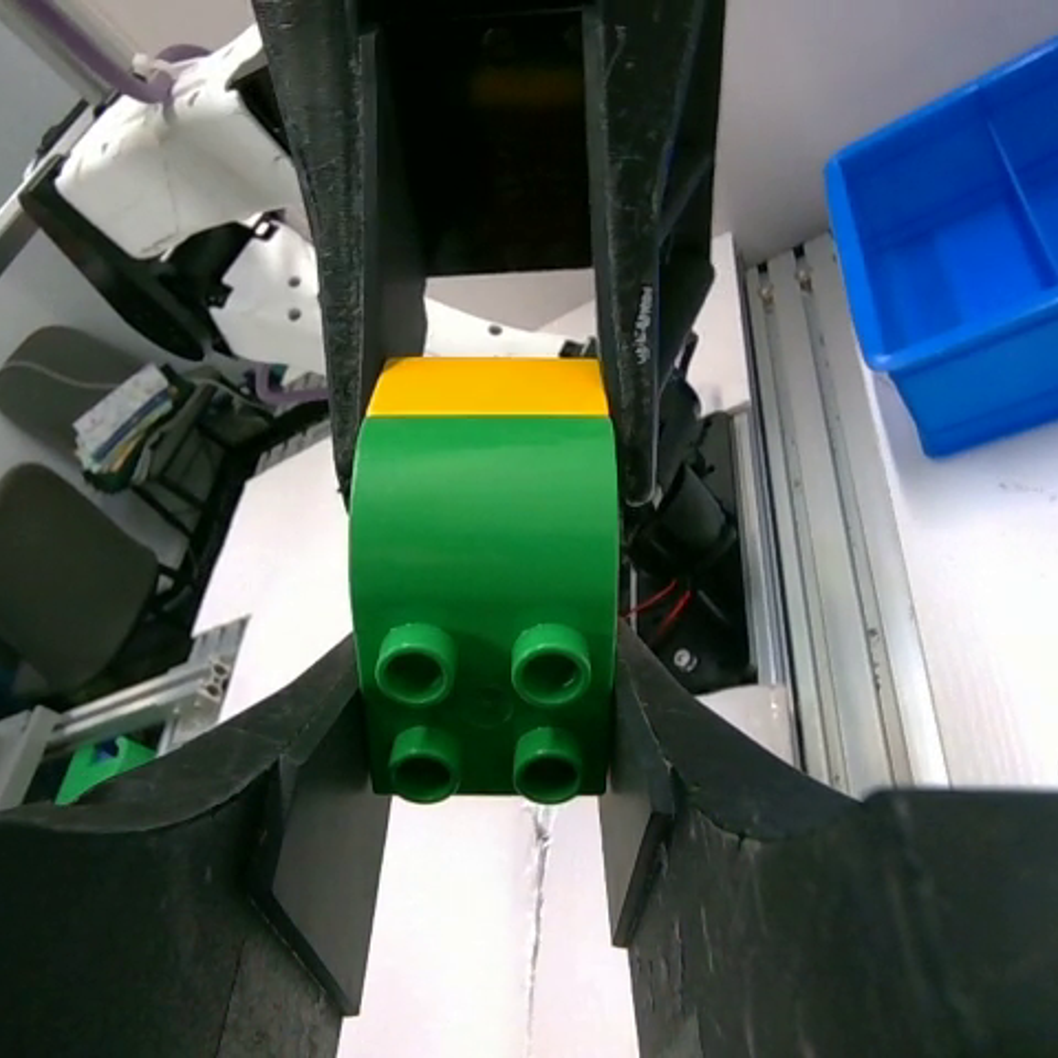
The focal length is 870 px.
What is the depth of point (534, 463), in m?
0.104
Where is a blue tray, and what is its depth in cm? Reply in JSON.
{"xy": [1028, 225], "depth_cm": 47.2}
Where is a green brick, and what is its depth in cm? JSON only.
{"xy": [483, 519], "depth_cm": 10.1}
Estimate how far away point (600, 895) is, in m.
0.442
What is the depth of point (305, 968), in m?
0.090
